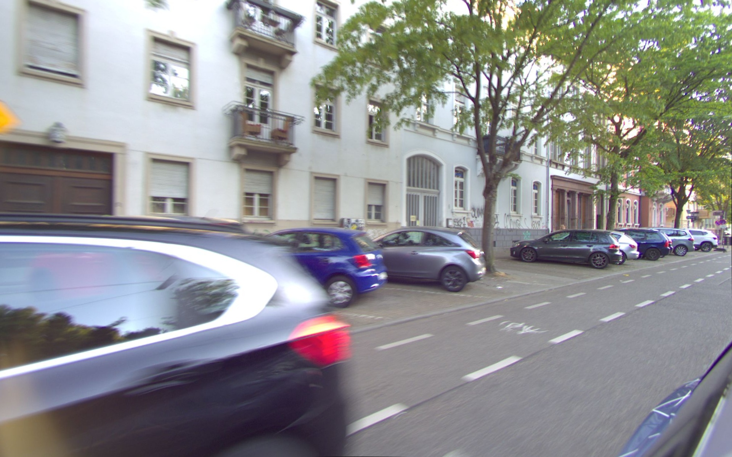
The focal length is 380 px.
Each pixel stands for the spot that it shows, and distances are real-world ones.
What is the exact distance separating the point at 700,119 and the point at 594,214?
8555mm

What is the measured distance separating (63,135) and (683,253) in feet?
99.2

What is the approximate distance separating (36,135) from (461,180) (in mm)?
16063

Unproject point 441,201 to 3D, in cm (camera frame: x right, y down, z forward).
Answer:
(376, -103, 1773)

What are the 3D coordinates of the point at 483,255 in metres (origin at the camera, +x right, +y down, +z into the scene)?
(3.14, 0.78, 9.69)

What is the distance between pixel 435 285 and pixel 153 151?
8127 mm

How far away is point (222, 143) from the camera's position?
11.1m

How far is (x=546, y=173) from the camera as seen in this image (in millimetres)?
24143

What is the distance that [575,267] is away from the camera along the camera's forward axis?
1472cm

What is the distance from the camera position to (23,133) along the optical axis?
8361mm

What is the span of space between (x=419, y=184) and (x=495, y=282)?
29.7ft

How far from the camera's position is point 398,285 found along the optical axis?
9563 millimetres

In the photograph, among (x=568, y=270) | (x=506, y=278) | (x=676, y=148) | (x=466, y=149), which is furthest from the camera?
(x=676, y=148)

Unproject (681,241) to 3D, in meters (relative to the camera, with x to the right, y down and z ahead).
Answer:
(19.41, 1.03, 22.92)

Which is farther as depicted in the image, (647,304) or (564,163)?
(564,163)

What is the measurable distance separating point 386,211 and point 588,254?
26.6ft

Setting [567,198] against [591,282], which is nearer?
[591,282]

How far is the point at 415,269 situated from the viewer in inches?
366

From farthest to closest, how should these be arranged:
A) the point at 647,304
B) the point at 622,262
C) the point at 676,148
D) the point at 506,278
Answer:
the point at 676,148 > the point at 622,262 > the point at 506,278 > the point at 647,304

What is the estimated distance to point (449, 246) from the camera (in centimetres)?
904

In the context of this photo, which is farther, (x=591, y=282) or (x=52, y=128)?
(x=591, y=282)

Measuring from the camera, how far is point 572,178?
26.3 meters

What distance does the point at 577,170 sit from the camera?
27324 millimetres
